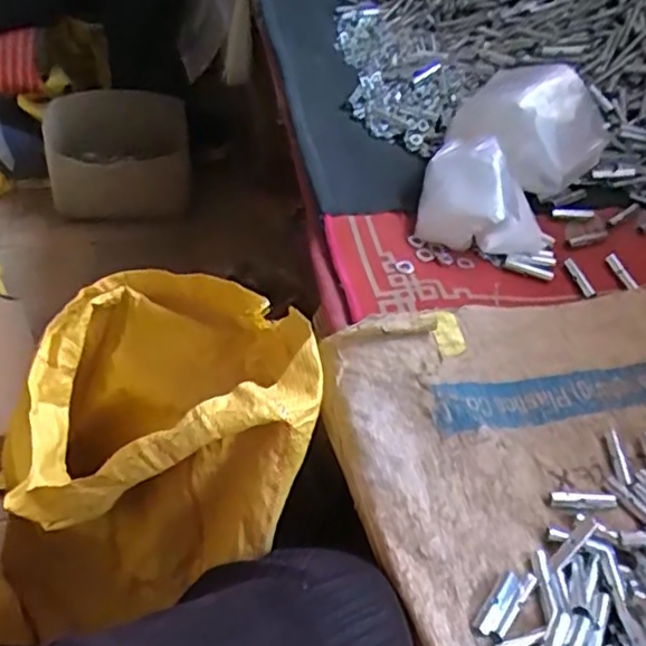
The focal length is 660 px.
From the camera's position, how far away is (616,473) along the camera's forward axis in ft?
1.510

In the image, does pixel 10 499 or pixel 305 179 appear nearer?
pixel 10 499

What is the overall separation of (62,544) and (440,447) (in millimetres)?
428

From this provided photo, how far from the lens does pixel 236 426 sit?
0.420m

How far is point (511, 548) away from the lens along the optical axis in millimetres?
422

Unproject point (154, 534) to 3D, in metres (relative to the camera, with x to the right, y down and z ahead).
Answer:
(-0.139, 0.175, 0.543)

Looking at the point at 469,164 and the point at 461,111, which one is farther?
the point at 461,111

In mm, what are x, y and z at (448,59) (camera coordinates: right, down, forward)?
(141, -294, 733)

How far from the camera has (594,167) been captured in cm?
64.8

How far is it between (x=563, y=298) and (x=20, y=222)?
99.0 centimetres

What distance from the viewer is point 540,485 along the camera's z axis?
17.69 inches

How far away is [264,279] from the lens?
4.585 feet

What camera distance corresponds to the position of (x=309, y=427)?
1.426ft

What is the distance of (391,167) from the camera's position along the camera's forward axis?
2.106 ft

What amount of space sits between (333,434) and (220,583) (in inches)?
5.02

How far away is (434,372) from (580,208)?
0.264 meters

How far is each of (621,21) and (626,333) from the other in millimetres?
387

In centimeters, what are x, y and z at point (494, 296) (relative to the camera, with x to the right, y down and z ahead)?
(14.2, -2.2, 54.4)

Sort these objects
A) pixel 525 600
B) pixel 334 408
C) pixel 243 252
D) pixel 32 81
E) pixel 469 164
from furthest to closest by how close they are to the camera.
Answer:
pixel 243 252 → pixel 32 81 → pixel 469 164 → pixel 334 408 → pixel 525 600

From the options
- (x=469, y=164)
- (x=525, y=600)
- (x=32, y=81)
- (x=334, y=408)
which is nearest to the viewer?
(x=525, y=600)

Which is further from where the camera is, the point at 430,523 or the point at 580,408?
the point at 580,408

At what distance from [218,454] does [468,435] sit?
0.575 ft

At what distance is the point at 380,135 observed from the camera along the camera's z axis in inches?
26.81
